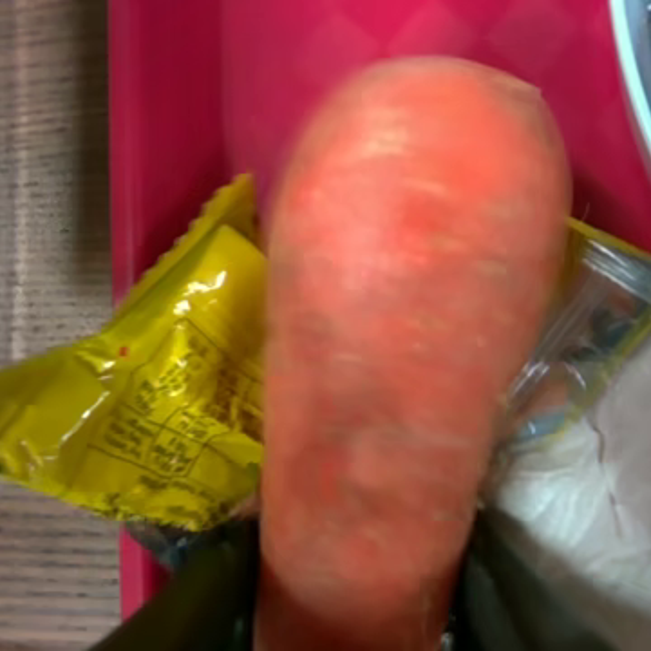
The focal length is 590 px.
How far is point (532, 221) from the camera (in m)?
0.071
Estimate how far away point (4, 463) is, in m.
0.072
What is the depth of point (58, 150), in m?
0.114
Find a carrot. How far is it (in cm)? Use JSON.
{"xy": [424, 198], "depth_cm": 6.7}
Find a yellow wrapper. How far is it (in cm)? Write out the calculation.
Pixel: (114, 424)
Edges: (96, 334), (226, 514)
Span in the image = √((226 - 96)² + (514 - 334)²) = 222 px
Real span ≈ 3.2 cm
Distance = focal length · real span / span in the image = 590 · 3.2 / 222 = 8.5 cm
